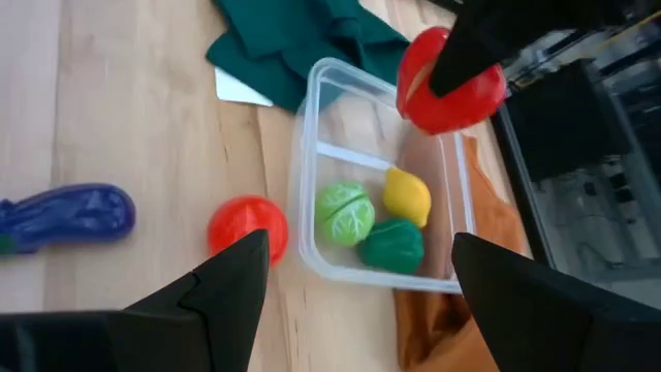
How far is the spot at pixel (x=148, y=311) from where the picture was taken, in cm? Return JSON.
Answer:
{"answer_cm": 5.8}
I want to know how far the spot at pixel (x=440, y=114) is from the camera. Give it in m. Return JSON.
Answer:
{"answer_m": 0.186}
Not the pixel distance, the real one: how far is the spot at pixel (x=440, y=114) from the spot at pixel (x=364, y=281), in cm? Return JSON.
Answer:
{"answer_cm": 11.2}
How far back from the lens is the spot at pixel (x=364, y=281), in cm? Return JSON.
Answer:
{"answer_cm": 21.7}
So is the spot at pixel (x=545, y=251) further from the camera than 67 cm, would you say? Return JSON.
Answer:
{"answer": false}
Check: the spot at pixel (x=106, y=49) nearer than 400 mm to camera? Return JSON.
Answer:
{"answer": true}
